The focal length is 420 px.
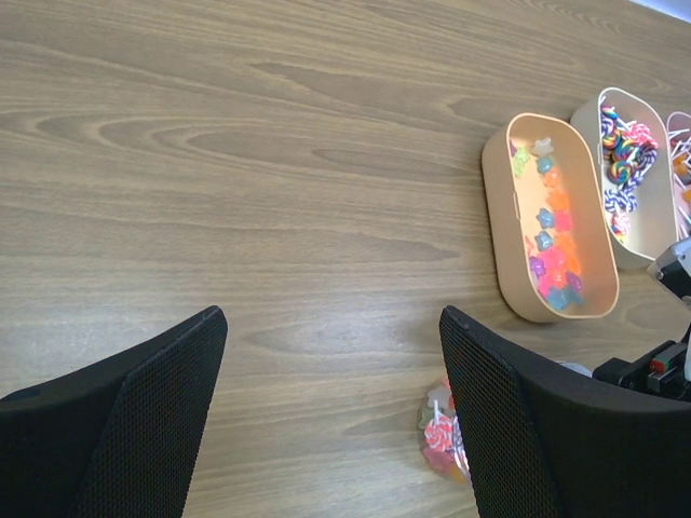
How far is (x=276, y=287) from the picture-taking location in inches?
11.98

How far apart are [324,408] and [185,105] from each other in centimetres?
24.5

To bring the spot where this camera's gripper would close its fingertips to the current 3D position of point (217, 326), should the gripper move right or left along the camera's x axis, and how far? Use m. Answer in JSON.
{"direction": "left", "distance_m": 0.038}

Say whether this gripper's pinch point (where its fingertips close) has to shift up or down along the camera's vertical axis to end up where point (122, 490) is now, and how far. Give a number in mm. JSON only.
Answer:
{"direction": "down", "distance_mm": 27}

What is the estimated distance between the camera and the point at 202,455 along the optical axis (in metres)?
0.261

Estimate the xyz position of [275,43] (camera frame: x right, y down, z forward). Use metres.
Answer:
(-0.062, -0.188, 0.357)

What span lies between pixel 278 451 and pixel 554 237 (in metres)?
0.313

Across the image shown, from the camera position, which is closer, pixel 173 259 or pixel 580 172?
pixel 173 259

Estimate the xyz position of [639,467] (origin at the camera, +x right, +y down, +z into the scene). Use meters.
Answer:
(0.036, 0.025, 0.052)

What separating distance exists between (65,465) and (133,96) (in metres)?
0.301

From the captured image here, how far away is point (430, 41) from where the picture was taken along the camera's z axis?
424mm

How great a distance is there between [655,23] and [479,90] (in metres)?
0.383

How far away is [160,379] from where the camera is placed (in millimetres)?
100

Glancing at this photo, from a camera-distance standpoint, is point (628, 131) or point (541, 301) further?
point (628, 131)

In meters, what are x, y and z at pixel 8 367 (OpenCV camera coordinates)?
(-0.193, 0.059, 0.237)

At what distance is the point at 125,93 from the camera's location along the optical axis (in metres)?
0.301

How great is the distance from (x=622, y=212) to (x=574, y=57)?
0.202 m

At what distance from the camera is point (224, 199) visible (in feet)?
1.006

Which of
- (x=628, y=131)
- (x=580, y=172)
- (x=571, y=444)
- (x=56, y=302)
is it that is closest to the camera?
(x=571, y=444)

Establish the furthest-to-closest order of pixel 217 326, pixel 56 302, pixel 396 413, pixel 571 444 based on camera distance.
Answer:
1. pixel 396 413
2. pixel 56 302
3. pixel 217 326
4. pixel 571 444

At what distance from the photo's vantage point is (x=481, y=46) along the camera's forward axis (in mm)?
450

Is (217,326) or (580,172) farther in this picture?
(580,172)

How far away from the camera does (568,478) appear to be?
0.210 feet

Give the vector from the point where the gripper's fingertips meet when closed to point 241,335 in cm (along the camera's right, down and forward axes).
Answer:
(-6.6, 2.9, 13.8)

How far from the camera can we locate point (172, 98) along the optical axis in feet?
1.024

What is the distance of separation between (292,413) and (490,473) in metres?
0.206

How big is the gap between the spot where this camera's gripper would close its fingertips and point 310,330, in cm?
16.0
